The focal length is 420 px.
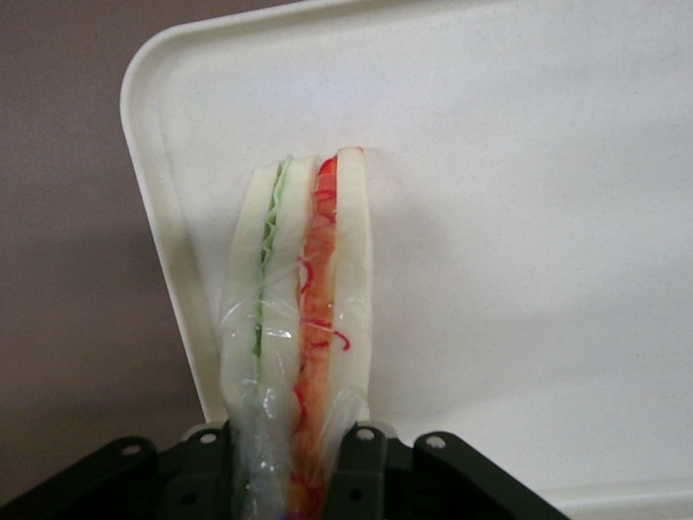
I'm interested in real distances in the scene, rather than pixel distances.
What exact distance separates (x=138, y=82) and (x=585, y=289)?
22.1cm

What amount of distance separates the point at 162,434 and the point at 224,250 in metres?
0.115

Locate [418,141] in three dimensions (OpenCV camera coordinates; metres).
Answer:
(0.030, -0.054, 0.182)

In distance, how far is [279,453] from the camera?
11.7 centimetres

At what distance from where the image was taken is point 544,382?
210 mm

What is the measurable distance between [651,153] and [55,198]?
271mm

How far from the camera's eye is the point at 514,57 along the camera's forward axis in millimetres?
172

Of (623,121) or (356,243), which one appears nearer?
(356,243)

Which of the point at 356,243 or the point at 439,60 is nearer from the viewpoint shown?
the point at 356,243

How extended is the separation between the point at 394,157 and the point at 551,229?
7.8cm

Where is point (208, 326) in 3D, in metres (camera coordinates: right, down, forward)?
(-0.071, 0.031, 0.210)

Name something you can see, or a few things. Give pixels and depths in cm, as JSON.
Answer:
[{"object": "tray", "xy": [520, 217], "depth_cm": 18.9}, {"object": "sandwich", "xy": [298, 337], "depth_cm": 13.1}]

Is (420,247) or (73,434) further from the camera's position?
(73,434)

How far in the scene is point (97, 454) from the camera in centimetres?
10.5

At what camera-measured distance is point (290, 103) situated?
0.591 ft

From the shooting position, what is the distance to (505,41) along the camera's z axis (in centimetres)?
17.0

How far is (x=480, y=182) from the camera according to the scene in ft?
0.608

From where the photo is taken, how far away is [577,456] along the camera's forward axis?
0.220 m
